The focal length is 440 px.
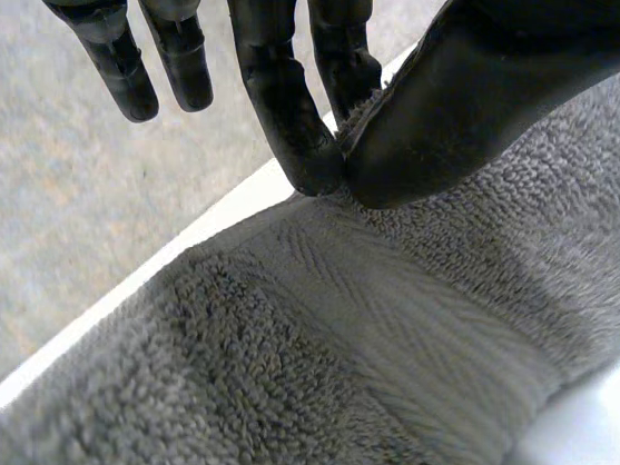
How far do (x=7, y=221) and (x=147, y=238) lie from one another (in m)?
0.174

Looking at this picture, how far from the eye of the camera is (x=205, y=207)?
68.2 centimetres

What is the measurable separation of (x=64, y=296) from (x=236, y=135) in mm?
341

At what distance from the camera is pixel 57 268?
611mm

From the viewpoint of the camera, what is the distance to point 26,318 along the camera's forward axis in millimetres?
604

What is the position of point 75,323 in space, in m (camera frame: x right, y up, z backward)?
(-0.328, -0.127, -0.617)

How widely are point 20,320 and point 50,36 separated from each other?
1.249 feet

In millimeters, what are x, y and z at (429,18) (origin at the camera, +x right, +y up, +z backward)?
(224, 404, -812)

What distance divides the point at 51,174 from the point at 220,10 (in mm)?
337

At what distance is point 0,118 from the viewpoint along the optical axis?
563mm

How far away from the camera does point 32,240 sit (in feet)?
1.951

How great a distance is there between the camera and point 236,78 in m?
0.678

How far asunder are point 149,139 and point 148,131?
0.011 meters

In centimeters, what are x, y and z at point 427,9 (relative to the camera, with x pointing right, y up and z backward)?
(22.1, 41.9, -80.8)

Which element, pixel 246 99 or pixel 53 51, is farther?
pixel 246 99

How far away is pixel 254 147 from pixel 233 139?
0.117 ft

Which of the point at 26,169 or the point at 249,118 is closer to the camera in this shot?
the point at 26,169

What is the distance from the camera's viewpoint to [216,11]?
25.71 inches

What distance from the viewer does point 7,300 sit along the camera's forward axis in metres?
0.592

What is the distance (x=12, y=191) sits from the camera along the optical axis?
57.8 centimetres
